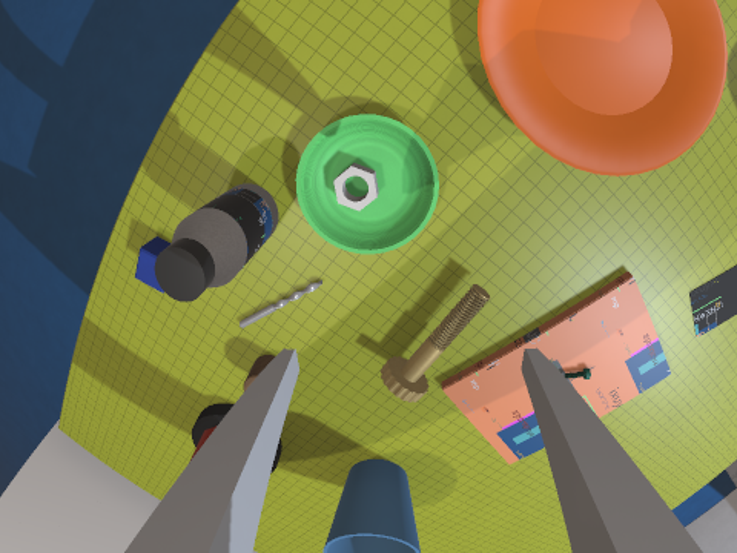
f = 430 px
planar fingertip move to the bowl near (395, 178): left: 0.4 inches and up: 1.8 inches
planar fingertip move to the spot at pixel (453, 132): right: 1.1 inches and up: 3.0 inches
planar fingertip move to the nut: left: 1.5 inches and up: 1.4 inches
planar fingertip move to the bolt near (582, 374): right: 5.5 inches and down: 4.3 inches
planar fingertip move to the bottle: left: 4.0 inches and up: 1.3 inches
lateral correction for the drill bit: left: 3.9 inches
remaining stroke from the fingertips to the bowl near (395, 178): 5.3 inches
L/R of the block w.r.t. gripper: left
